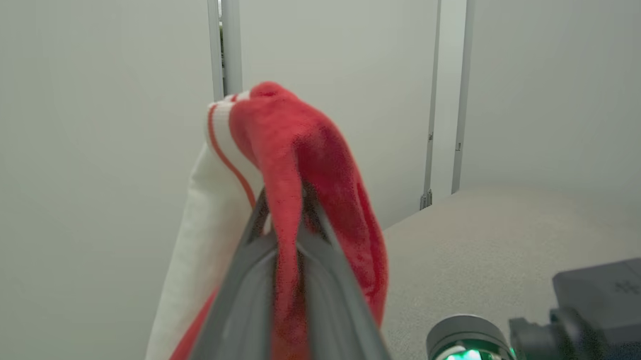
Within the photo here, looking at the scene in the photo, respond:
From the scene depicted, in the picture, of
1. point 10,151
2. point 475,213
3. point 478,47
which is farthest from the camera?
point 478,47

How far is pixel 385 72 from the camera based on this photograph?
1.198m

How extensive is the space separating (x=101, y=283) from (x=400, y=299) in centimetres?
54.8

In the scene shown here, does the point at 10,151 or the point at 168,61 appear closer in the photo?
the point at 10,151

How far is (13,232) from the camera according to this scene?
1.650ft

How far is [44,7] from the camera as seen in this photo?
474mm

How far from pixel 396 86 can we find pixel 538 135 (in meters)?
0.499

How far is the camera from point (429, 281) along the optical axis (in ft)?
2.160

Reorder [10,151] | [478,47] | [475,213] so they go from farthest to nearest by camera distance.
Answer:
[478,47], [475,213], [10,151]

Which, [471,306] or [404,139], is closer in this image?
[471,306]

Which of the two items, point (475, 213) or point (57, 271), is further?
point (475, 213)

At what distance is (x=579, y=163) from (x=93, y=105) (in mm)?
1344

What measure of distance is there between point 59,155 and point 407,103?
1.170 m

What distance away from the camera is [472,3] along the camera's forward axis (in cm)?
122.2

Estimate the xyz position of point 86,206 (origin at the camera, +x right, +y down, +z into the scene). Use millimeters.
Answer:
(-411, 48, 579)

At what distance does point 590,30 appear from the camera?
103.3cm

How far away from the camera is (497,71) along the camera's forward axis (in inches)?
48.15

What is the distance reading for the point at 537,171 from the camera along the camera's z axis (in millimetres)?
1221

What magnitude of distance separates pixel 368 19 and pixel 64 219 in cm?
96.4

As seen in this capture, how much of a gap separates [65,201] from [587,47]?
4.573 ft

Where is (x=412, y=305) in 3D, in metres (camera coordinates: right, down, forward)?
(0.152, 0.208, 0.591)

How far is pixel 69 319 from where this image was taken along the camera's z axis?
1.947 ft

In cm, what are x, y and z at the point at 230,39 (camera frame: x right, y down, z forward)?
(-19.5, -30.5, 72.7)
